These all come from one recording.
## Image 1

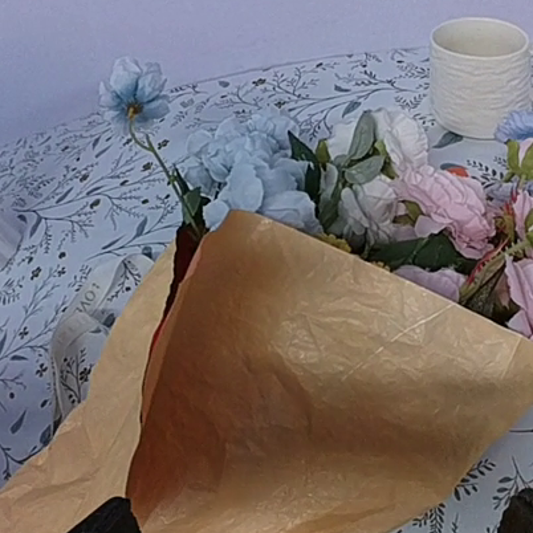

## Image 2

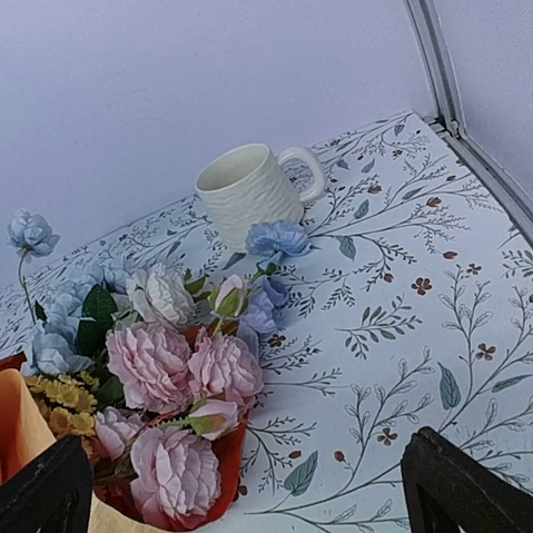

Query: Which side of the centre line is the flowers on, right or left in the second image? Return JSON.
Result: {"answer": "left"}
